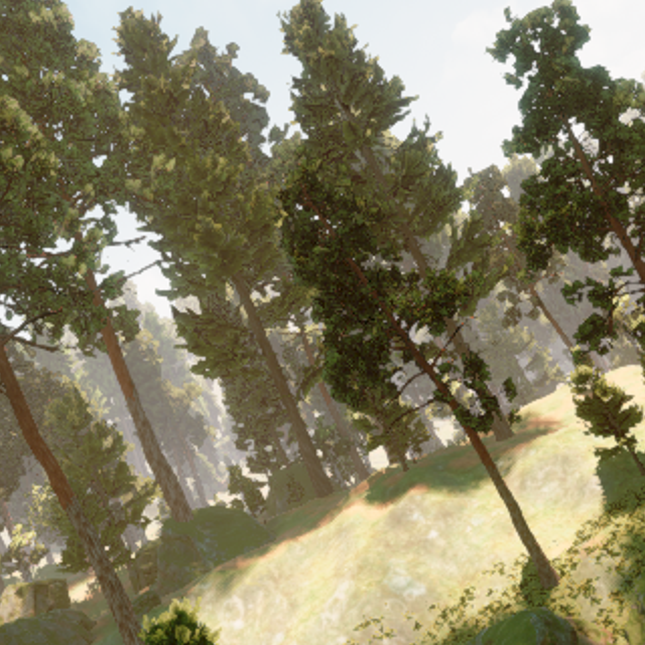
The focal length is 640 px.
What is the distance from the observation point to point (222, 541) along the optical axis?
51277 mm

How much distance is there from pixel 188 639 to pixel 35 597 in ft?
143

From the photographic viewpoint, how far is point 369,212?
3393 cm

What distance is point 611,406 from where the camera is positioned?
3671 cm

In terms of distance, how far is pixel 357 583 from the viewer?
130ft

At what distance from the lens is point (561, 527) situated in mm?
37884

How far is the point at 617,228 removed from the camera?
3136 cm

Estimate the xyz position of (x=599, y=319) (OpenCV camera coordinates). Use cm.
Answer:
(1127, -24, 2923)

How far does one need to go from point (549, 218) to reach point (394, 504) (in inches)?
945

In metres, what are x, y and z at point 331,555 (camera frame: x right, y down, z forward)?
(0.24, 15.20, 43.87)

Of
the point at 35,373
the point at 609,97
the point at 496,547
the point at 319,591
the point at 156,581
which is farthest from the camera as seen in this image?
the point at 35,373

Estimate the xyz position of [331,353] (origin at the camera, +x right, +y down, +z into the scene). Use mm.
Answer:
(212, 1424, 31616)

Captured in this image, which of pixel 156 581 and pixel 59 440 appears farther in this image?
pixel 59 440

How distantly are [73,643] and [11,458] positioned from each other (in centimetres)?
3175

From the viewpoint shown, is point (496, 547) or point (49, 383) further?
point (49, 383)

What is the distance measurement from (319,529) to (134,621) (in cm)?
1500

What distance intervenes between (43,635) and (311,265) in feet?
108

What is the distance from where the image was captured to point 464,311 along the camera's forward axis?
167ft

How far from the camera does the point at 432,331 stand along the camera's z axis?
3150 cm

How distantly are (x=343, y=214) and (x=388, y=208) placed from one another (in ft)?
62.1

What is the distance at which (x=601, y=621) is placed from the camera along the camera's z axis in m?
30.5

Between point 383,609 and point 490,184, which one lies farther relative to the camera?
point 490,184

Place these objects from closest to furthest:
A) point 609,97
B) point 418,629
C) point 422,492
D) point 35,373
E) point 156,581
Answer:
point 609,97
point 418,629
point 422,492
point 156,581
point 35,373
